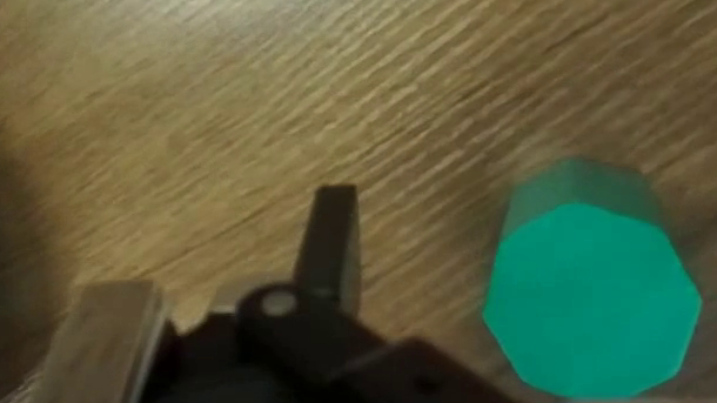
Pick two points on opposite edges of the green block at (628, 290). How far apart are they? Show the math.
Physical span ~ 3.9 cm
Edges: (495, 259), (701, 307)
Apparent span = sqrt((701 - 495)**2 + (307 - 259)**2) = 212 px
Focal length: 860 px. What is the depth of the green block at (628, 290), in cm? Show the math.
Depth = focal length * physical span / apparent span = 860 * 3.9 / 212 = 15.8 cm
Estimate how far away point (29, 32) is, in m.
0.214
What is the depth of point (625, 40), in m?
0.194
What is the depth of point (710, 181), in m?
0.197
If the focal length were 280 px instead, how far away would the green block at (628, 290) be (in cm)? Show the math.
Depth = focal length * physical span / apparent span = 280 * 3.9 / 212 = 5.2 cm
